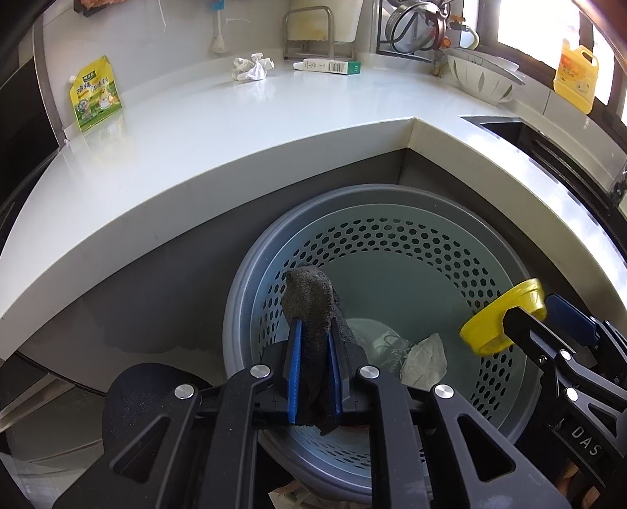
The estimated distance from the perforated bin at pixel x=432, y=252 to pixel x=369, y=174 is 0.116 m.
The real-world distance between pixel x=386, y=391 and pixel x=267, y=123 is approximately 0.196 m.
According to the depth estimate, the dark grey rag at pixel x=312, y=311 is 0.114 m from the camera.
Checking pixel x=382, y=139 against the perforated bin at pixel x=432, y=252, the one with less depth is pixel x=382, y=139.
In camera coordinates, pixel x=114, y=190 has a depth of 0.127 m.
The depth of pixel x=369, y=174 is 0.235 m.
